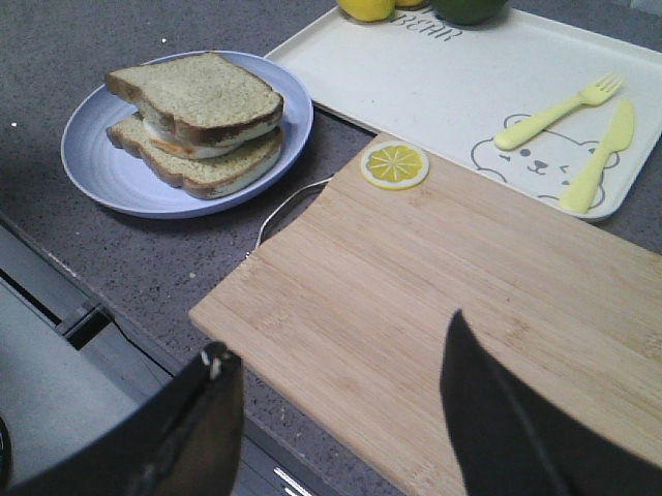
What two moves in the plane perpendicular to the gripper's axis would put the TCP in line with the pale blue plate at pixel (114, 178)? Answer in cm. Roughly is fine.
20 to the left / 4 down
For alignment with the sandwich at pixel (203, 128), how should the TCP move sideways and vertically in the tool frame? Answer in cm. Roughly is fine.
10 to the left / 1 up
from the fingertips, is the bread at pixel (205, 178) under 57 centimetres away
yes
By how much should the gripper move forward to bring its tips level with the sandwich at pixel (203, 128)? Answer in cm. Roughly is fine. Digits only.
31
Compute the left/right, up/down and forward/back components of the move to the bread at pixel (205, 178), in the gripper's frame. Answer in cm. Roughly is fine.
11 to the left / 3 down / 32 forward
